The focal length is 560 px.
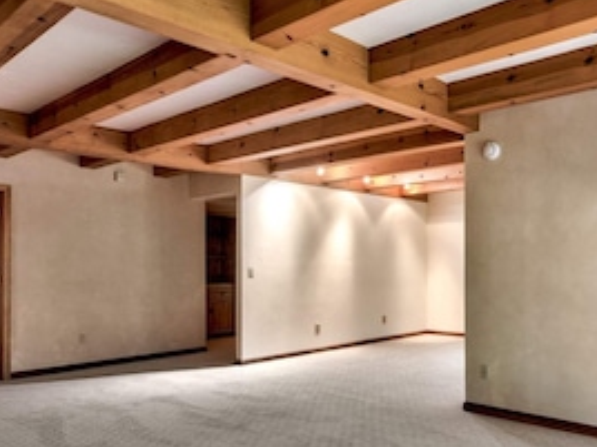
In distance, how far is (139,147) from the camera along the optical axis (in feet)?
19.8

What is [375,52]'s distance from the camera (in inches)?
136

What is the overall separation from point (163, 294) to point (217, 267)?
231cm

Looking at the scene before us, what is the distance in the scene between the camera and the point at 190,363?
719cm

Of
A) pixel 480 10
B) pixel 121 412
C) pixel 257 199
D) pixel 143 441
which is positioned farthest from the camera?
pixel 257 199

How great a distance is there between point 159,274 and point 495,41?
19.8 ft

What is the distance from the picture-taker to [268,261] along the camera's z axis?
7.24 m

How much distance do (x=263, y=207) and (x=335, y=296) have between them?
1.61 m

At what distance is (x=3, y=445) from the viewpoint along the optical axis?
426 cm

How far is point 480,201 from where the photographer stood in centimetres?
423

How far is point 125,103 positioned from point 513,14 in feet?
8.68

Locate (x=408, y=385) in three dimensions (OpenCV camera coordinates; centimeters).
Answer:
(108, 157, 525)

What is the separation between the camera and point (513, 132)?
13.1 ft

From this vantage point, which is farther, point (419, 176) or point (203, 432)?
point (419, 176)

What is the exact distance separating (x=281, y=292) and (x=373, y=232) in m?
1.81

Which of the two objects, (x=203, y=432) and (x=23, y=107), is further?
(x=23, y=107)

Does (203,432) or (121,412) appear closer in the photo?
(203,432)

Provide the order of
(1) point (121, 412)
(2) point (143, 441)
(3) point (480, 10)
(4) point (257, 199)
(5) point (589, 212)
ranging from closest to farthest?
(3) point (480, 10)
(5) point (589, 212)
(2) point (143, 441)
(1) point (121, 412)
(4) point (257, 199)

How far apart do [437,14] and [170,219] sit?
18.8 feet

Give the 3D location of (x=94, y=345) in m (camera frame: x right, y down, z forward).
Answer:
(-2.20, 1.45, 7.36)

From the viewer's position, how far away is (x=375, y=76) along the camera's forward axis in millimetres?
3444

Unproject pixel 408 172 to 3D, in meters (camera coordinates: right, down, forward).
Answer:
(1.39, -0.63, 6.84)

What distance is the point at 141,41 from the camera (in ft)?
12.0
